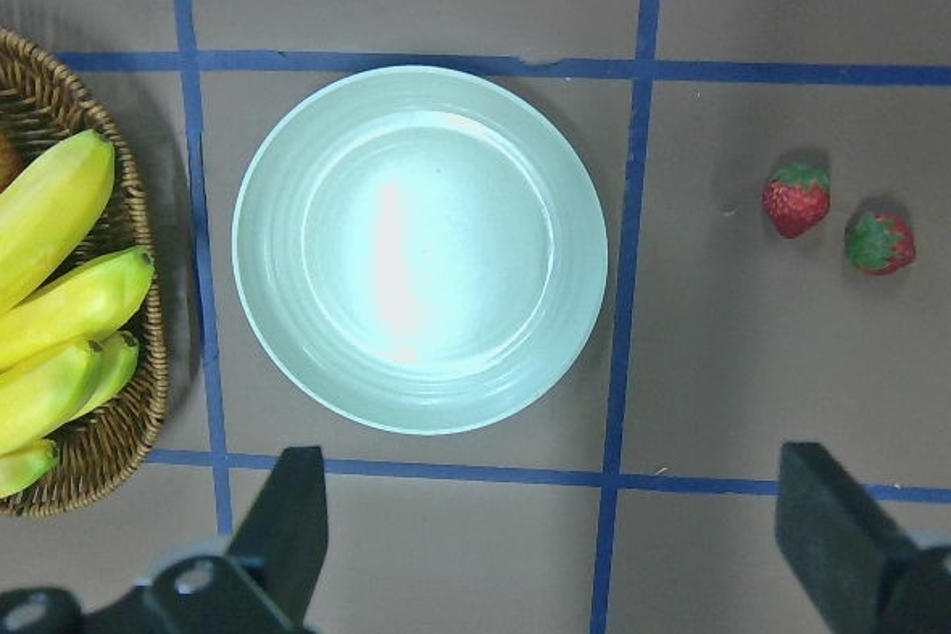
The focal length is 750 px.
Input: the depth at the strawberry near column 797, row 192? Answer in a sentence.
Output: Measured from the camera, the strawberry near column 797, row 192 is 0.372 m away.
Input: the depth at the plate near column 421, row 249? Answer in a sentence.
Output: Measured from the camera, the plate near column 421, row 249 is 0.411 m away.
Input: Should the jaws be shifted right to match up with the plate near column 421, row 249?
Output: no
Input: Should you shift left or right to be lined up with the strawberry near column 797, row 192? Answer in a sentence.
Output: The strawberry near column 797, row 192 lies to the gripper's right.
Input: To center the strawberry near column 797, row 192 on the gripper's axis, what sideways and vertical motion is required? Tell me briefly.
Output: Move 0.132 m to the right and 0.036 m up.
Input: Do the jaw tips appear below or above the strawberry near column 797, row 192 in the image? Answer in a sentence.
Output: In the image, the jaw tips are below the strawberry near column 797, row 192.
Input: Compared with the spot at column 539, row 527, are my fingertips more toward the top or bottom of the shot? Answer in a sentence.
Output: The fingertips are closer to the top edge than the spot at column 539, row 527.
